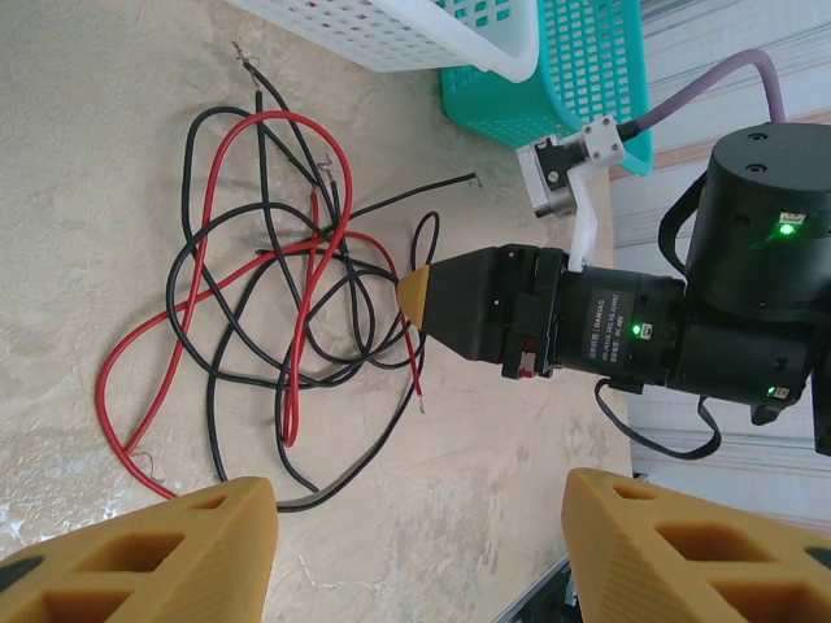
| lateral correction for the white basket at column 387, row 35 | left |
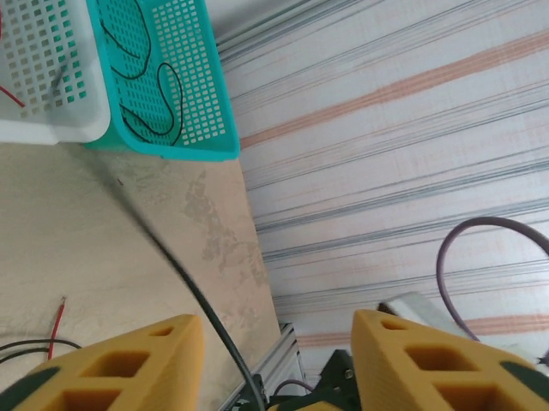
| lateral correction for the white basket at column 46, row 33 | left |
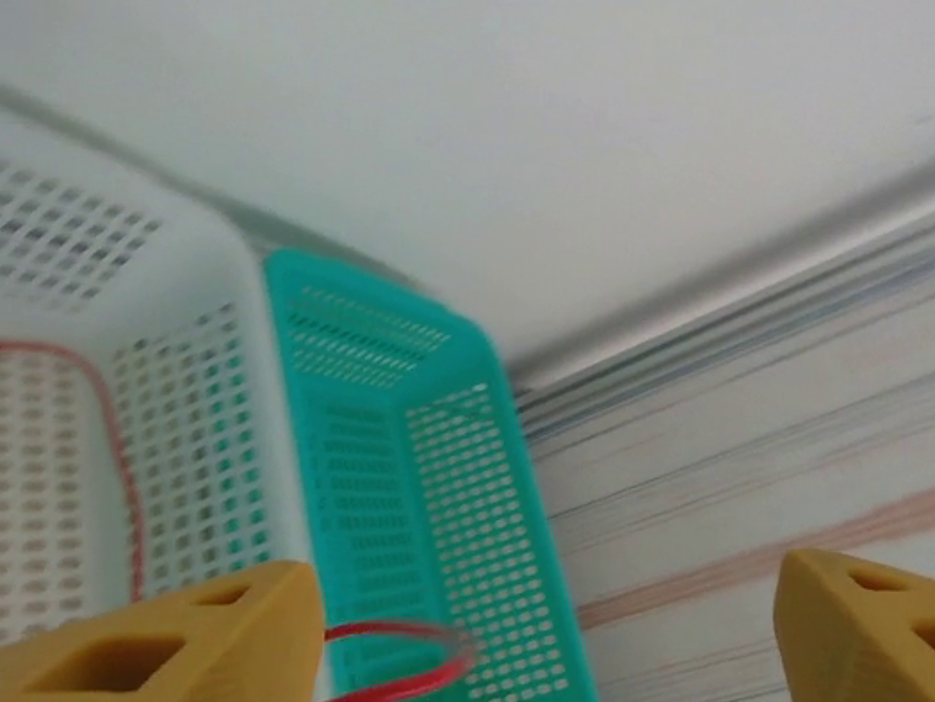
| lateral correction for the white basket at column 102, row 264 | left |
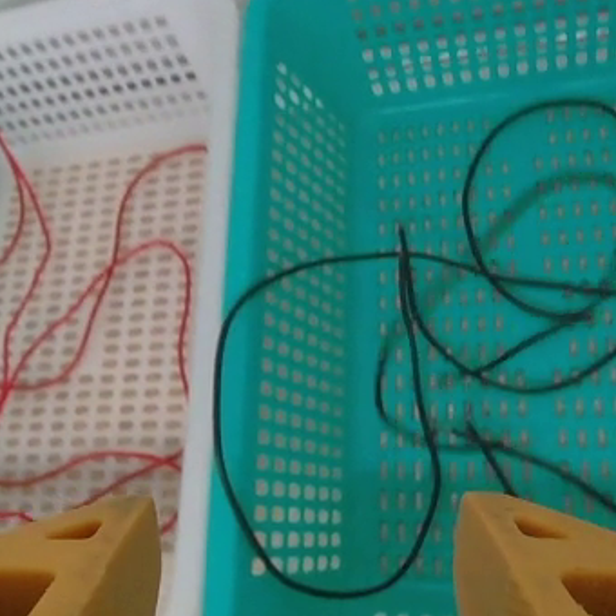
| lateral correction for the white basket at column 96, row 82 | left |
